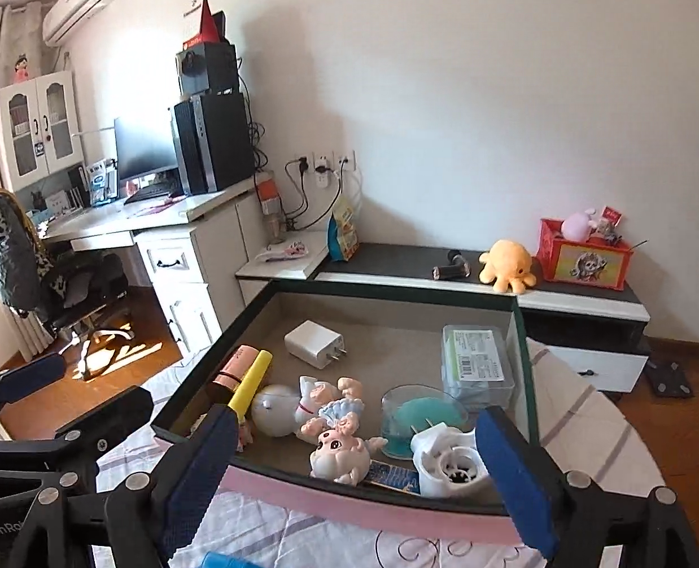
- Give me the range from the camera to the surface at [172, 423]. Tell me briefly.
- The depth is 23.7 centimeters.
- Is it the surface at [617, 211] or the surface at [163, 507] that's farther from the camera? Tell me briefly.
- The surface at [617, 211] sits farther back.
- Find which of the surface at [488, 274] and the surface at [59, 344] lies farther from the camera. Tell me briefly.
- The surface at [59, 344] is more distant.
- Tell me how far into the scene the surface at [212, 114] sits, measured from the camera. Tell me briefly.
- Depth: 106.5 centimeters.
- Check whether the distance from the camera to the surface at [471, 281] is below 59 centimeters. Answer yes or no.
- no
